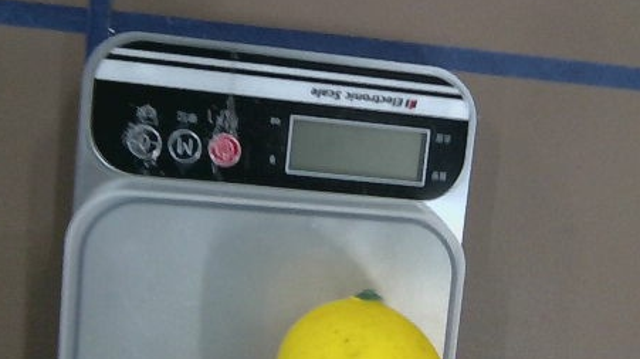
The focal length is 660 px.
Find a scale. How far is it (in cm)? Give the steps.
Position in the image: (258, 185)
Opposite edges: (65, 243), (463, 275)
Apparent size = √((463 - 65)² + (275 - 243)²) = 399 px
True size ≈ 14.3 cm
Depth = focal length × true size / apparent size = 660 × 14.3 / 399 = 23.7 cm
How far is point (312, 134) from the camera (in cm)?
24.9
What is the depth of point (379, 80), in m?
0.251
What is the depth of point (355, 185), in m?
0.252
